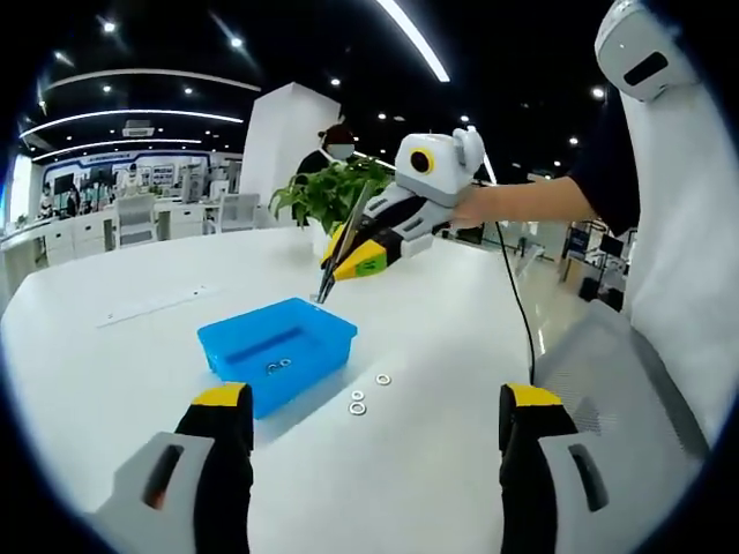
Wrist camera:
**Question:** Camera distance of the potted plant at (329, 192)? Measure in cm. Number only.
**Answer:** 64.8

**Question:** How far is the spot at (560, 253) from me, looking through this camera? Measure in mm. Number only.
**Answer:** 4646

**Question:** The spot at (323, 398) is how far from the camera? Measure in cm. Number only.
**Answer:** 24.1

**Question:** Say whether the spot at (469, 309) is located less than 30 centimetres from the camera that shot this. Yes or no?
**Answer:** No

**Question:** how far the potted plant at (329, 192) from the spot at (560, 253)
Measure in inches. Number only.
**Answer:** 242.3

